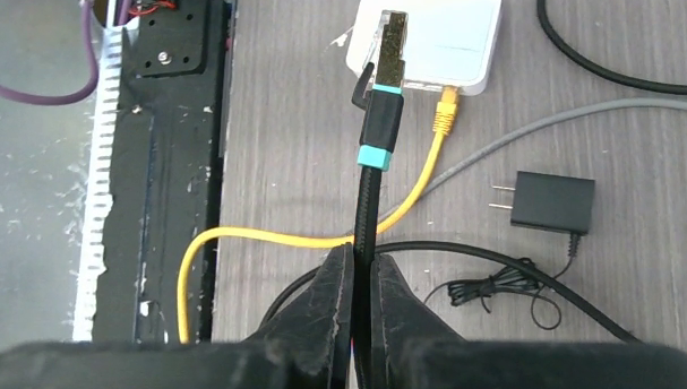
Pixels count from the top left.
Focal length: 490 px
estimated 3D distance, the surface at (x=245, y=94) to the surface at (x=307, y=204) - 4 in
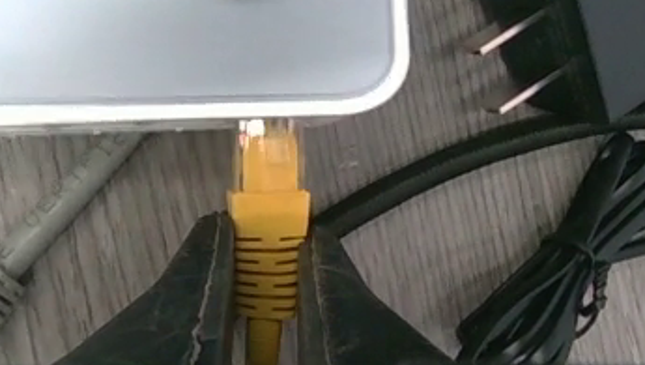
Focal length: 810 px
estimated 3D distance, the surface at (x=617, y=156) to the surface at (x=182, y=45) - 4 in
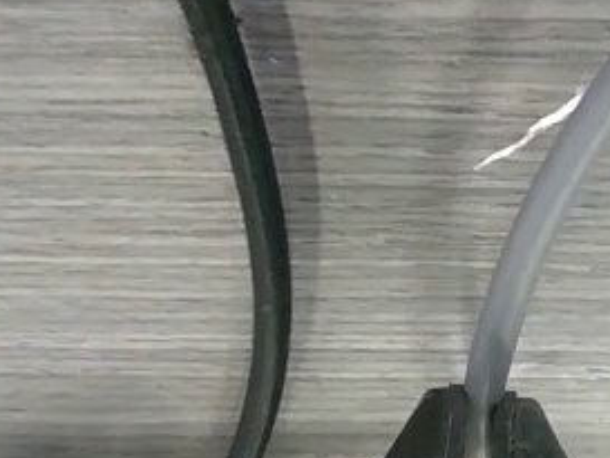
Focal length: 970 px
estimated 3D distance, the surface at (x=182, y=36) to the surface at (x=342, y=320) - 2 in
